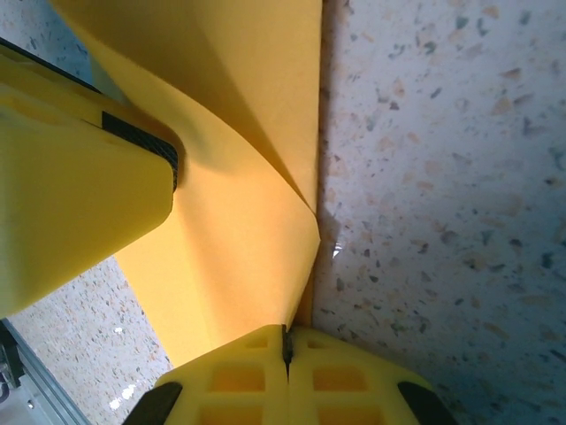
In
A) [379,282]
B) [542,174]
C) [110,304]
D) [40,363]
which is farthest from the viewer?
[40,363]

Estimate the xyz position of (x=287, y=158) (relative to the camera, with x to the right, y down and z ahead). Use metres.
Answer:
(0.001, -0.012, 0.075)

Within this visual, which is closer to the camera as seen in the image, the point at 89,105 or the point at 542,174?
the point at 542,174

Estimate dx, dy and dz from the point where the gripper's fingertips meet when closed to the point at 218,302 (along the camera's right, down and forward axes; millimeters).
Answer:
(-21, -9, 11)

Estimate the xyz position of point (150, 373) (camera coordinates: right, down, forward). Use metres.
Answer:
(-0.063, 0.074, 0.161)

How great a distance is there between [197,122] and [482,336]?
0.253 ft

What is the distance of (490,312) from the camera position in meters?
0.06

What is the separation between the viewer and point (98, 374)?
21.1 centimetres

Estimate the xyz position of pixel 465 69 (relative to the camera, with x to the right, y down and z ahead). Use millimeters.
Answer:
(28, -23, 53)

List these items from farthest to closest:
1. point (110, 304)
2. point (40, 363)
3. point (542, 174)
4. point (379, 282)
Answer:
point (40, 363) > point (110, 304) > point (379, 282) > point (542, 174)

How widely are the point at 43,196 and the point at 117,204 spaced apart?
0.01 meters

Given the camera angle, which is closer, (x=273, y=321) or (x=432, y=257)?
(x=432, y=257)

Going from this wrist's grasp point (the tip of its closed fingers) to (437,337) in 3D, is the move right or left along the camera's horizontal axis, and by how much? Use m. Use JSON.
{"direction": "right", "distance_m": 0.029}

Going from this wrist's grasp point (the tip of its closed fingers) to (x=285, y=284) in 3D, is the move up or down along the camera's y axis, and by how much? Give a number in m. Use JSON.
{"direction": "up", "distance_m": 0.018}

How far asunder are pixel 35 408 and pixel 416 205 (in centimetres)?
45.2

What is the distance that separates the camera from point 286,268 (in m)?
0.08

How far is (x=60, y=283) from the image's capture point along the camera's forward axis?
0.211 ft

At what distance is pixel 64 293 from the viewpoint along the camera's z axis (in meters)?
0.21

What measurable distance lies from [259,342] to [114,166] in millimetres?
49

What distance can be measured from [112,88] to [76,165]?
6.2 cm

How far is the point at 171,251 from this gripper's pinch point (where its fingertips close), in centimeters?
5.1

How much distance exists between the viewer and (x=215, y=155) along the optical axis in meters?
0.09

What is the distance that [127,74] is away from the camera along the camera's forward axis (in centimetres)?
10.0

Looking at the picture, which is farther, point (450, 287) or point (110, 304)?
point (110, 304)

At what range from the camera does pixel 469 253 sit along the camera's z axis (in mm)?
61

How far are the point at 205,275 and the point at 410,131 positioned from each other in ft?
0.23

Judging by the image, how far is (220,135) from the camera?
0.08 m
